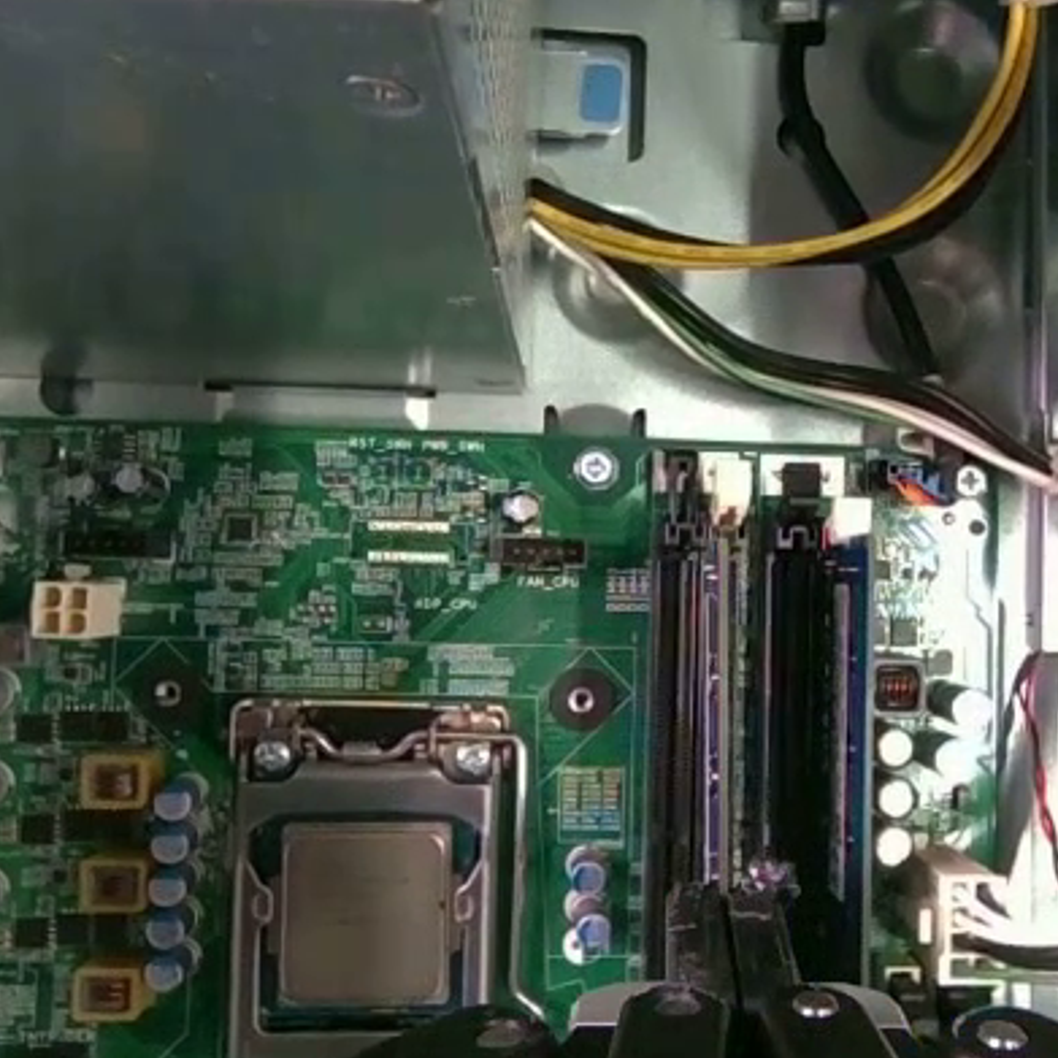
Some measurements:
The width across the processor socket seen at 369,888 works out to 3.1 centimetres.
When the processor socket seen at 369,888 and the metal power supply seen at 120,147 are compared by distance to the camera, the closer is the metal power supply.
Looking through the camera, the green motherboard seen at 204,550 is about 19.6 centimetres away.
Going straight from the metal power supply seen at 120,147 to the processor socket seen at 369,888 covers 14.2 centimetres.
